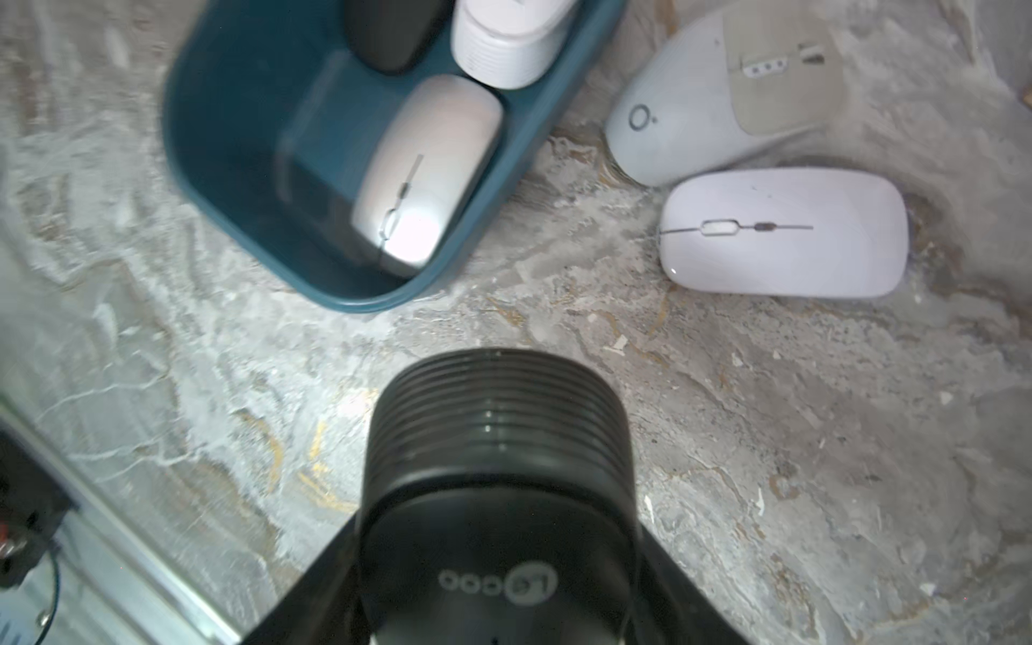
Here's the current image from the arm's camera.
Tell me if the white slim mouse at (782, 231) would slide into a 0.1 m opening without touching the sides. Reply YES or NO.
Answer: YES
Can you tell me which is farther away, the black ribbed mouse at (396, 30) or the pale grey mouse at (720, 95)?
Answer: the black ribbed mouse
